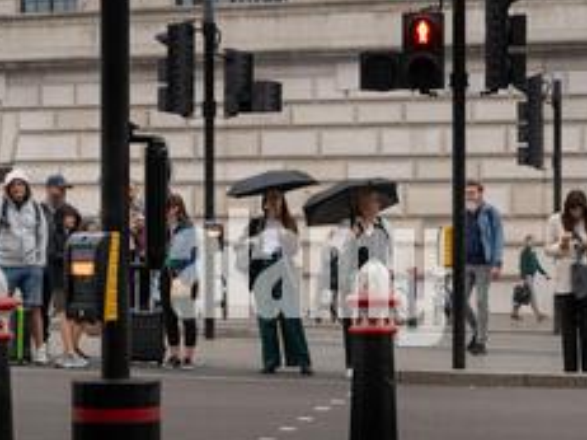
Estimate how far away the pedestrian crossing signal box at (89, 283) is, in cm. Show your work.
Opposite edges: (87, 231), (83, 324)
Real size ≈ 36.7 cm
Size in pixels = √((87 - 83)² + (324 - 231)²) = 93 px
Focal length ≈ 1860 px
Depth = focal length · real size / size in pixels = 1860 · 36.7 / 93 = 734.0 cm
